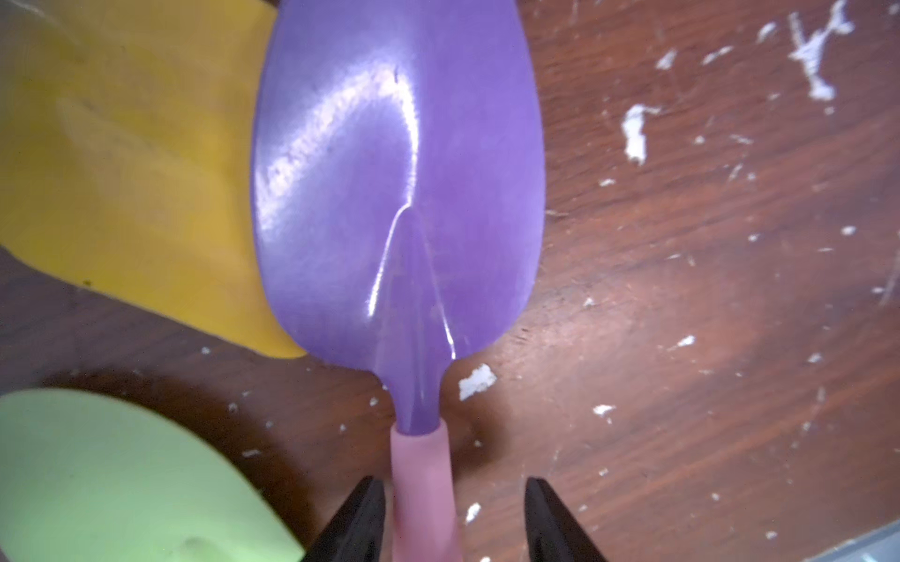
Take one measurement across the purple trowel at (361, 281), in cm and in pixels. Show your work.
Physical size ~ 6.8 cm
Opposite edges: (262, 281), (533, 281)
Apparent size = 533 - 262 = 271 px
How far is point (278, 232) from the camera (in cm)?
7.2
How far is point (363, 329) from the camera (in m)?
0.080
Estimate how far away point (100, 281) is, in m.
0.077
